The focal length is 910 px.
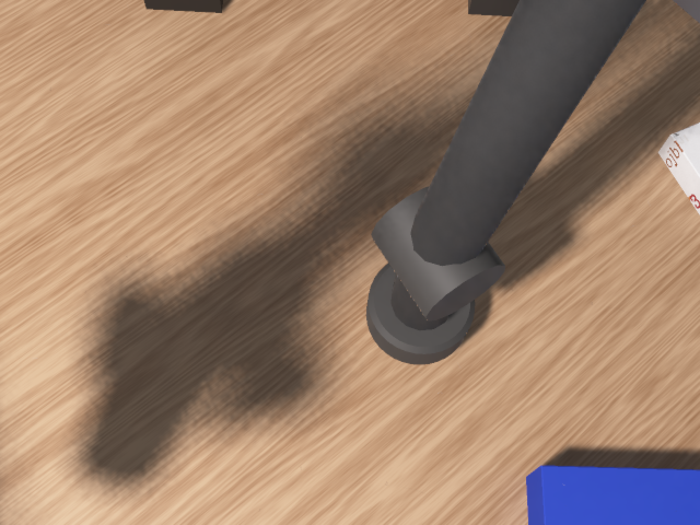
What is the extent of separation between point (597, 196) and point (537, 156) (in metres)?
0.303

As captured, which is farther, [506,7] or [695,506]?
[506,7]

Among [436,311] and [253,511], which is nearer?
[436,311]

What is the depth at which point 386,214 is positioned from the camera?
55.4cm

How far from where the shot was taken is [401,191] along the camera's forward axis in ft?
2.362

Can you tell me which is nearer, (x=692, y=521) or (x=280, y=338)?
(x=692, y=521)

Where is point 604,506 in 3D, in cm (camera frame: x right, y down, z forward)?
(16.3, 15.7, 58.5)

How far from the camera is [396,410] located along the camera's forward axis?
2.141 feet

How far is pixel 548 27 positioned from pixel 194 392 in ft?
1.288

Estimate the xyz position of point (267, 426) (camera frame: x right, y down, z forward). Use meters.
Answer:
(-0.058, 0.116, 0.645)

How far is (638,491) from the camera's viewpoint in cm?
59.0

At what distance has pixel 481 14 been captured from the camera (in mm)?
785

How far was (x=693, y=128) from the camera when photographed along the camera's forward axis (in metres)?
0.717

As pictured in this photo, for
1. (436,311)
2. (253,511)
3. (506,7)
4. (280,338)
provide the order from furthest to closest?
1. (506,7)
2. (280,338)
3. (253,511)
4. (436,311)

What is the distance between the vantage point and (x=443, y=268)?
1.757 ft

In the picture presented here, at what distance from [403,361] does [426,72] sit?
0.833 ft

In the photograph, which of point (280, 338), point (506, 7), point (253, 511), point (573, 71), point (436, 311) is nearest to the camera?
point (573, 71)

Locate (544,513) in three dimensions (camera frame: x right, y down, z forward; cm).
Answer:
(12.4, 16.1, 58.3)

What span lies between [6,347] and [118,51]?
0.263 metres

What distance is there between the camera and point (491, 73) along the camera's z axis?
0.412 metres

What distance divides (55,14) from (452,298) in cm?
44.8

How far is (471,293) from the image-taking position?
1.860 ft

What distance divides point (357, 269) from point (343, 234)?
0.031 m
